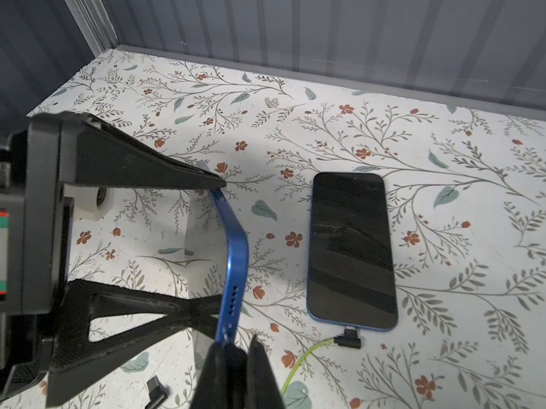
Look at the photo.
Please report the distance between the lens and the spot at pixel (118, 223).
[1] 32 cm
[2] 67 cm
[1]
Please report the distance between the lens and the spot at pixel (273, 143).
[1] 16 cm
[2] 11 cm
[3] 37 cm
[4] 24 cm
[3]
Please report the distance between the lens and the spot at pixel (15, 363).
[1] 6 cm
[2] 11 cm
[2]
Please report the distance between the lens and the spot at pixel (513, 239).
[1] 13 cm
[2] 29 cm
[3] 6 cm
[2]
